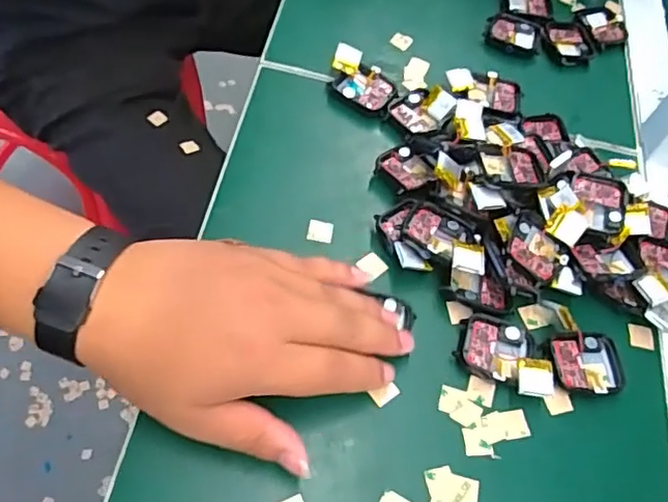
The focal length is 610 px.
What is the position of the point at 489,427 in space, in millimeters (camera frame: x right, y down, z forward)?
(87, 99, 342)

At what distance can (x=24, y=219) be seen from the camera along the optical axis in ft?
0.960

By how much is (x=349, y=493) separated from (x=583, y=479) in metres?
0.131

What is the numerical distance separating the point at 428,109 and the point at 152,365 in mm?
281

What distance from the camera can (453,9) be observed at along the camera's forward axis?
1.759ft

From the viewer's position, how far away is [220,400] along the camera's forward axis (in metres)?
0.287

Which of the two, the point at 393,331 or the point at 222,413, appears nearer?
the point at 222,413

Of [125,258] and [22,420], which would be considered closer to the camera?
[125,258]

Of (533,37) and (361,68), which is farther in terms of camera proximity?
(533,37)

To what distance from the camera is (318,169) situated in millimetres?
425

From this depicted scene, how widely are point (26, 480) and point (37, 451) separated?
45 mm

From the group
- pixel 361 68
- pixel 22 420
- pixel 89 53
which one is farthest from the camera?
pixel 22 420

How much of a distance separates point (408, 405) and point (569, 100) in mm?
307

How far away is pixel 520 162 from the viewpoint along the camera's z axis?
405 mm

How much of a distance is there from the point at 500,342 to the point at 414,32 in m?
0.279

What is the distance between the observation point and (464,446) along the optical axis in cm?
33.5

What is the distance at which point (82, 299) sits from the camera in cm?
27.5

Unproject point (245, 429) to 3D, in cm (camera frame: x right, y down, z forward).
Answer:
(-4.2, 8.6, 29.1)

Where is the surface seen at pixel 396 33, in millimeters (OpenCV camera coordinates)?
(51, -178, 505)

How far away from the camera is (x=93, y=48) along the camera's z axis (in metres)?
0.649

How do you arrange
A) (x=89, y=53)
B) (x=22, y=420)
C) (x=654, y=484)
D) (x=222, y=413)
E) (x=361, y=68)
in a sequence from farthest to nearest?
1. (x=22, y=420)
2. (x=89, y=53)
3. (x=361, y=68)
4. (x=654, y=484)
5. (x=222, y=413)

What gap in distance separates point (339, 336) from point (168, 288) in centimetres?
8.8

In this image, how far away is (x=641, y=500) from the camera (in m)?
0.331
